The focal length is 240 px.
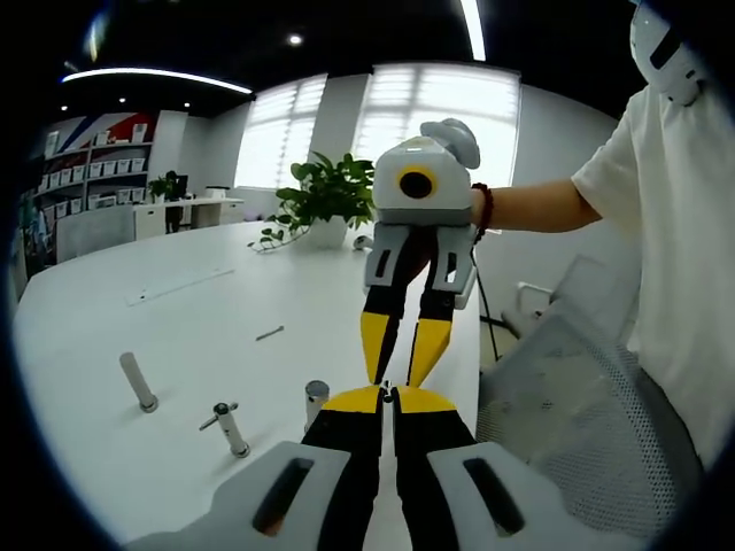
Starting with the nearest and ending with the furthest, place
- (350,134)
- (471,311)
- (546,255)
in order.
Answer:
(471,311) → (546,255) → (350,134)

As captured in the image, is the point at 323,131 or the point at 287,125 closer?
the point at 323,131

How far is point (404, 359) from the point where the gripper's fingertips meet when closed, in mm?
230

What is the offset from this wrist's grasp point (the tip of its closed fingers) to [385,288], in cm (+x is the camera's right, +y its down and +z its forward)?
(-0.2, -5.2, 5.5)

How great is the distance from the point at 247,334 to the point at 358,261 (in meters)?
0.516

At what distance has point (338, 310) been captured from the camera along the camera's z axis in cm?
44.6

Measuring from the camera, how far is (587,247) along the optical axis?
1721mm

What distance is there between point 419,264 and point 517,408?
0.674ft

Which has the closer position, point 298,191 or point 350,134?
point 298,191

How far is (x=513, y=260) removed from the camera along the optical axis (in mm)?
2079

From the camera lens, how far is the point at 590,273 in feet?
3.952

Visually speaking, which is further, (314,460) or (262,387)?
(262,387)

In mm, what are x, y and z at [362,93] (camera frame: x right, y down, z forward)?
(-253, -2197, 2239)

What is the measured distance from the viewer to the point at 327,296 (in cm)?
49.2

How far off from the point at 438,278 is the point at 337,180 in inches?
30.23

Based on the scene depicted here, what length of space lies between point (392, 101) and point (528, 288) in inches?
92.81

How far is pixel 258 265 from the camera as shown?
23.11 inches

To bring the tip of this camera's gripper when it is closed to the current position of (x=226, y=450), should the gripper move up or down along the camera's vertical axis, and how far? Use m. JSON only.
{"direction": "down", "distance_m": 0.092}

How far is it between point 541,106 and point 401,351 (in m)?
2.721

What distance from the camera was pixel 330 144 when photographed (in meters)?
2.540

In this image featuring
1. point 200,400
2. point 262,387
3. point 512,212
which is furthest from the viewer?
point 512,212

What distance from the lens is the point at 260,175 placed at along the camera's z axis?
124.95 inches

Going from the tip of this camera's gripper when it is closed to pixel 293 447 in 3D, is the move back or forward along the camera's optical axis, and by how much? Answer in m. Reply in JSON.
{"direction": "back", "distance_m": 0.061}

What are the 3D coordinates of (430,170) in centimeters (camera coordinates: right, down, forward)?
(3.0, -7.2, 14.6)

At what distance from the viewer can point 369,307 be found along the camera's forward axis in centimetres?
16.6

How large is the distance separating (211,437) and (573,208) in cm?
50.9

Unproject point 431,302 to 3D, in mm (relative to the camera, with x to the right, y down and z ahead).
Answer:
(31, 15, 158)
